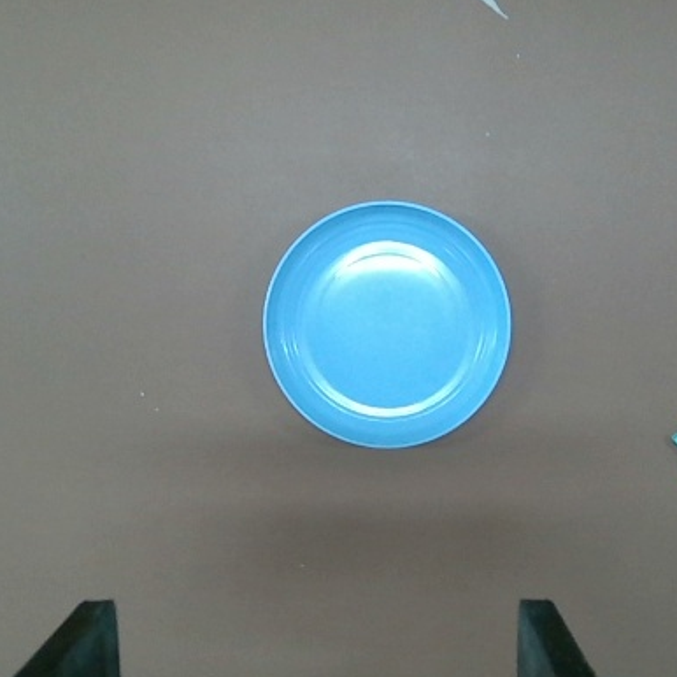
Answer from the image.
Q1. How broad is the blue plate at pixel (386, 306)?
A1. 196 millimetres

